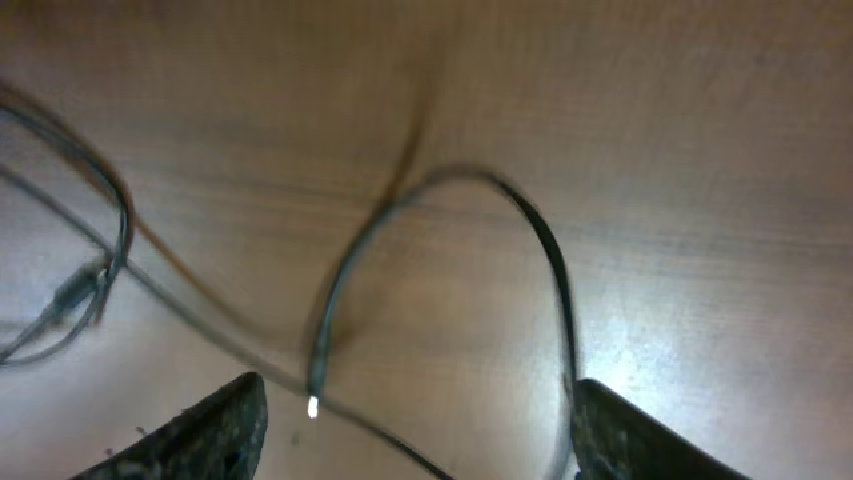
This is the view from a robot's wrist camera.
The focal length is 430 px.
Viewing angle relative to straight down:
22 degrees
